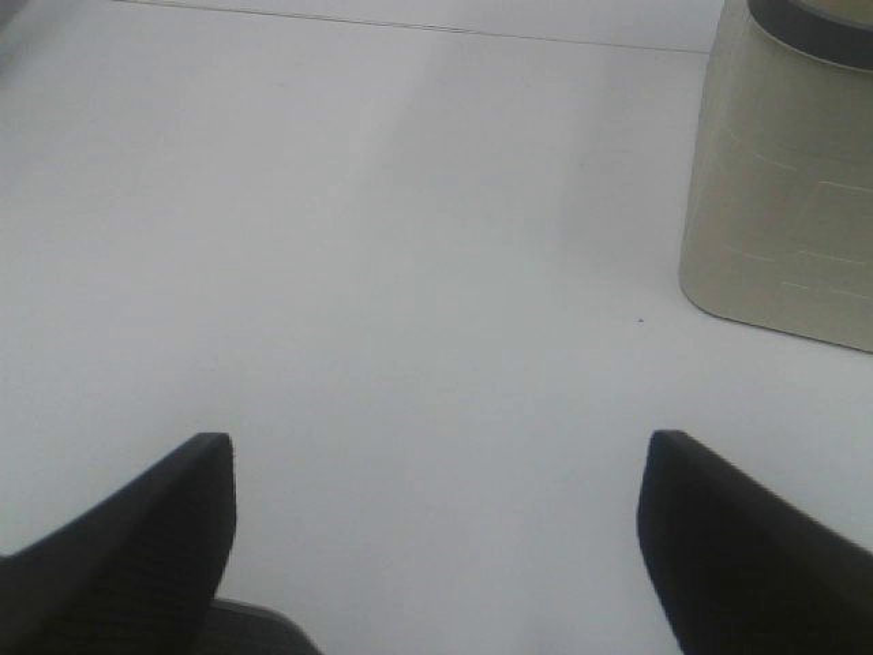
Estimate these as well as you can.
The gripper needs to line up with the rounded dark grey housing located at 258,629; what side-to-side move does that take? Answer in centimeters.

8 centimeters left

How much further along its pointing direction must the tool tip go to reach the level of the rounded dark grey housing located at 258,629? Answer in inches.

6 inches

